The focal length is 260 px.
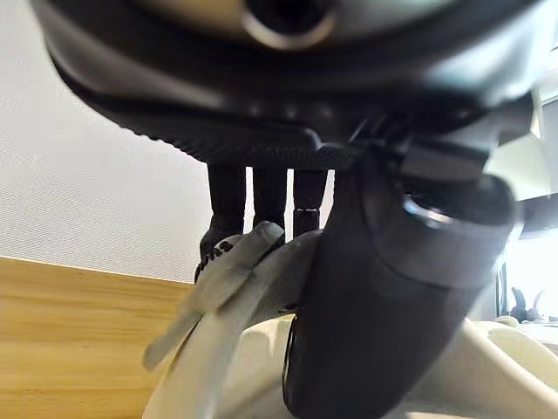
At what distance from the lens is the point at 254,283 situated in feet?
0.23

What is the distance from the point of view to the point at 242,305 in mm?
66

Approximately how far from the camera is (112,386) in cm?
11.3

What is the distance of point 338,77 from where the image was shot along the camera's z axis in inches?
1.70

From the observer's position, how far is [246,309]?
0.216 feet

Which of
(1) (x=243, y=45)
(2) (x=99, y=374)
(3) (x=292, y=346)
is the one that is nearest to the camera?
(1) (x=243, y=45)

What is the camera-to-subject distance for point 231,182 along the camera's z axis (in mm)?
111

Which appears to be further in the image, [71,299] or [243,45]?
[71,299]

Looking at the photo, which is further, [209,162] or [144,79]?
[209,162]

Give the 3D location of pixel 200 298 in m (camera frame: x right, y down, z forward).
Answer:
(-0.023, 0.019, 0.067)

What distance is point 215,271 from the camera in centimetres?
7.1

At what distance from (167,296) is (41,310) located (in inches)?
1.94

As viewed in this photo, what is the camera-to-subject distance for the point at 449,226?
4.2 centimetres

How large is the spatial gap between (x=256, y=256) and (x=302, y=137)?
0.04 meters

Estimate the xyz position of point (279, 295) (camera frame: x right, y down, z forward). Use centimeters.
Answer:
(-0.3, 2.0, 7.1)

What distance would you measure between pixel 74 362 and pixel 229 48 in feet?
0.45

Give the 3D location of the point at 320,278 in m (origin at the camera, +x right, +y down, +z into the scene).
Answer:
(0.006, 0.012, 0.056)

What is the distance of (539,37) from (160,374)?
0.535ft

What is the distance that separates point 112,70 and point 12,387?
129 mm

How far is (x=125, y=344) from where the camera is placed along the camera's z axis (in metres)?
0.12

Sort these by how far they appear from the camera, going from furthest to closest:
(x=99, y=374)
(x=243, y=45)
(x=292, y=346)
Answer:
(x=99, y=374), (x=292, y=346), (x=243, y=45)

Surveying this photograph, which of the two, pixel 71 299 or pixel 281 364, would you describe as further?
pixel 71 299
